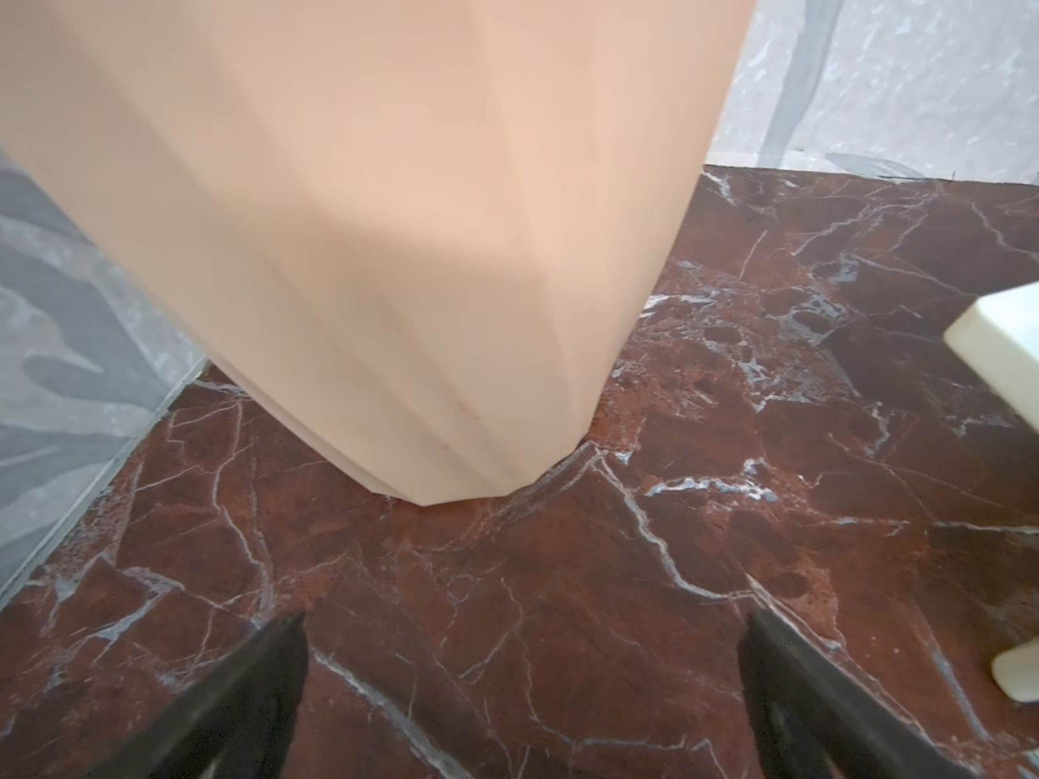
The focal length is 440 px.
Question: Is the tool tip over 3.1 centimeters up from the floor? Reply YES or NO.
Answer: YES

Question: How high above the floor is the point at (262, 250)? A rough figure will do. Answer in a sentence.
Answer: Its height is 14 centimeters.

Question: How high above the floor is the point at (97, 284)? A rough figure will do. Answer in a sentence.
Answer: Its height is 3 centimeters.

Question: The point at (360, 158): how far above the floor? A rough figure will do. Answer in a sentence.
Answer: It's 15 centimeters up.

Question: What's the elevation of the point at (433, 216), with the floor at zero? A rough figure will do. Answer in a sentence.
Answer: It's 14 centimeters up.

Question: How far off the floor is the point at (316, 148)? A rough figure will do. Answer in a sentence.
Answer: It's 15 centimeters up.

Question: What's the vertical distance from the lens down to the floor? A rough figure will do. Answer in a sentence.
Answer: It's 18 centimeters up.

